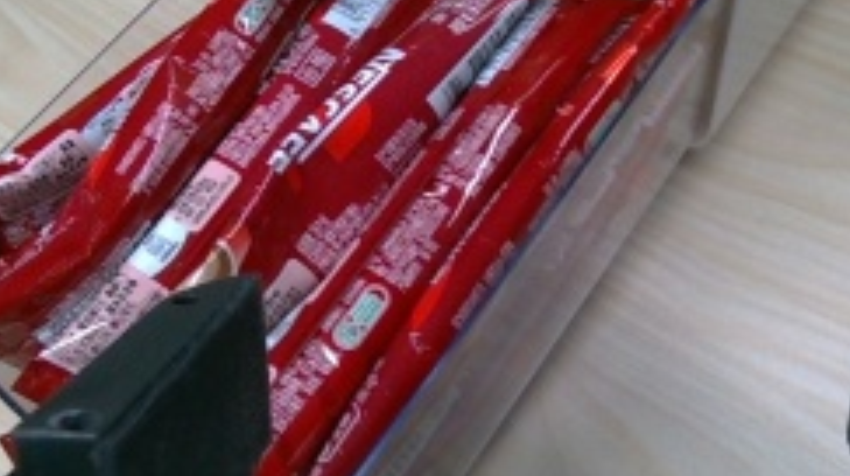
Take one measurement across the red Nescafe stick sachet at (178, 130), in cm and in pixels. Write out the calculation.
Real size ≈ 1.8 cm
Endpoints: (141, 99), (206, 153)
Size in the image = √((206 − 141)² + (153 − 99)²) = 85 px
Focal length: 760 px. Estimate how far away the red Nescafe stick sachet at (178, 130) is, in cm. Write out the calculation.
Depth = focal length × real size ÷ size in the image = 760 × 1.8 ÷ 85 = 16.1 cm
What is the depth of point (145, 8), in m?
0.30
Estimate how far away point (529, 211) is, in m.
0.15
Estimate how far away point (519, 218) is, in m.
0.15
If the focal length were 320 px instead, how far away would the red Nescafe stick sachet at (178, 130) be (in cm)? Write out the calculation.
Depth = focal length × real size ÷ size in the image = 320 × 1.8 ÷ 85 = 6.8 cm
